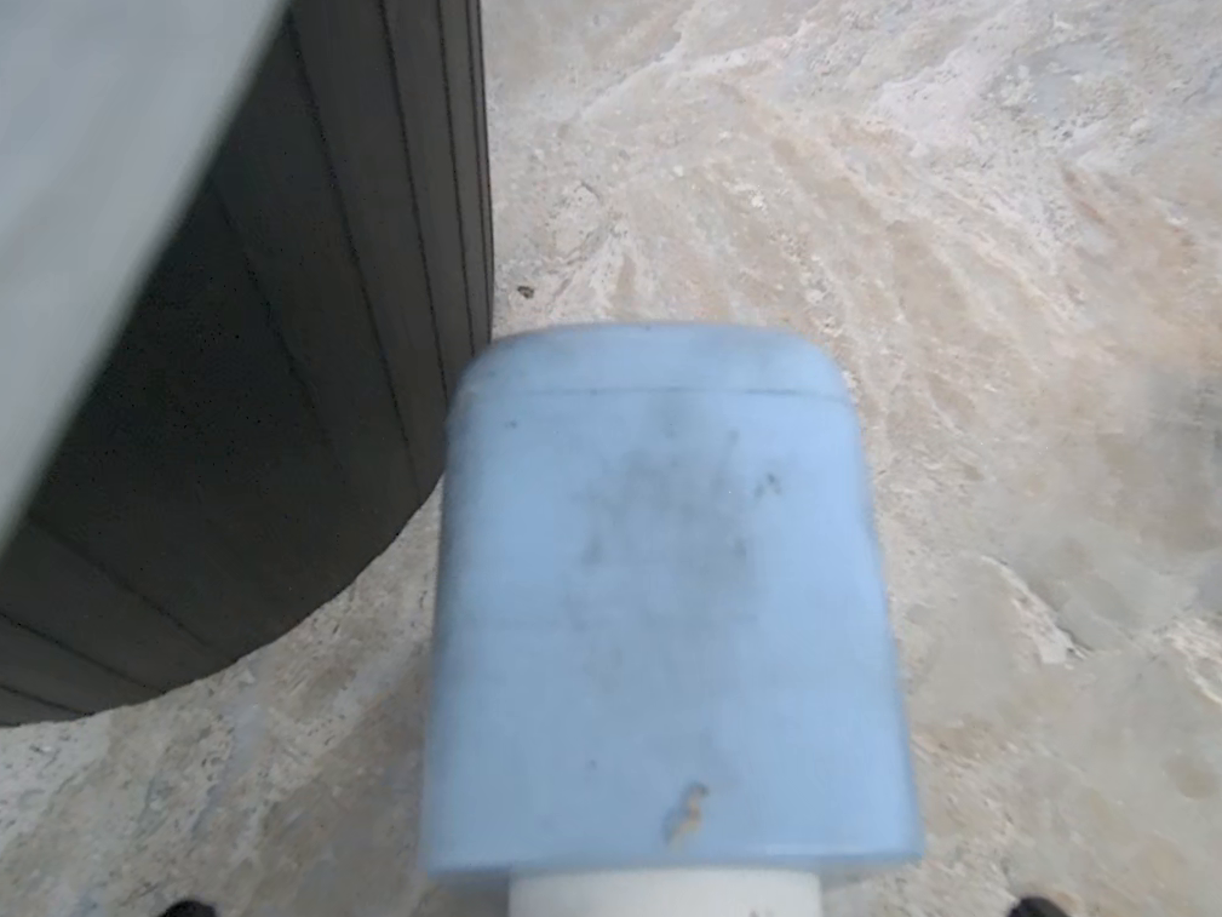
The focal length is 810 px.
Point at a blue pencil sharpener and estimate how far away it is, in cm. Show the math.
Position in the image: (661, 611)
Endpoints: (426, 729), (911, 763)
Span in pixels = sqrt((911 - 426)^2 + (763 - 729)^2) = 486 px
Actual span: about 5.1 cm
Depth = focal length * actual span / span in pixels = 810 * 5.1 / 486 = 8.5 cm
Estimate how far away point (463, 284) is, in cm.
16.0
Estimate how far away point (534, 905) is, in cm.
8.2
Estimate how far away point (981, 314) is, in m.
0.211
